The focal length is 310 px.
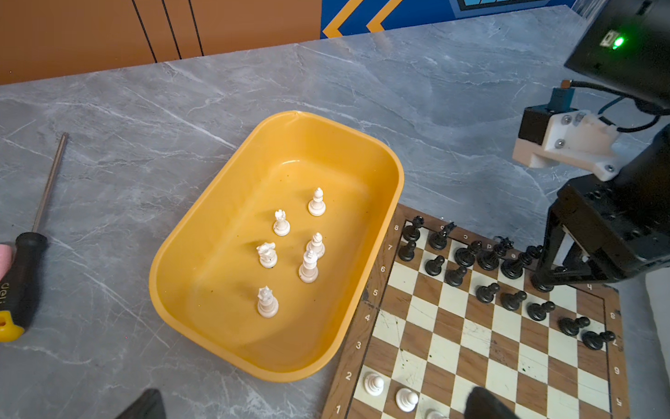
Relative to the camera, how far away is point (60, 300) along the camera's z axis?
277 mm

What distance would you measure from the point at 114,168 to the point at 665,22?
47.2 centimetres

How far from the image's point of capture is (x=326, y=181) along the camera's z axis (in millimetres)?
381

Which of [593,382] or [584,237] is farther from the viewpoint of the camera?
[593,382]

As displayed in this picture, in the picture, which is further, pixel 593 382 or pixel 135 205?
pixel 135 205

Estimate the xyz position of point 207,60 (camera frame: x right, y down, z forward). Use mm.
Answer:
(-202, -219, 492)

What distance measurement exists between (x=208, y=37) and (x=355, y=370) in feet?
1.650

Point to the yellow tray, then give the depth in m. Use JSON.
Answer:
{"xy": [154, 288], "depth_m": 0.228}

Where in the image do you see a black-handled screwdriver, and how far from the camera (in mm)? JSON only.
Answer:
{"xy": [14, 288], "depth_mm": 253}

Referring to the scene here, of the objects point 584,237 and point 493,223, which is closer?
point 584,237

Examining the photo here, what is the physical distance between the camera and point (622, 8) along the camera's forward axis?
171mm

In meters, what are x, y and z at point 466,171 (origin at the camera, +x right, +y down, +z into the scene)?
(0.169, -0.045, 0.420)

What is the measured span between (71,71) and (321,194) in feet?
1.439

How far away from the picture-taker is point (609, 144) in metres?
0.247

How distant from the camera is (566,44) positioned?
61.6 centimetres

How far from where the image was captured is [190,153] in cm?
38.8

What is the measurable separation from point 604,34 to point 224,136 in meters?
0.370

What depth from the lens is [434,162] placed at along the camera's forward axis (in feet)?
1.389

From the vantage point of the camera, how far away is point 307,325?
0.286 metres
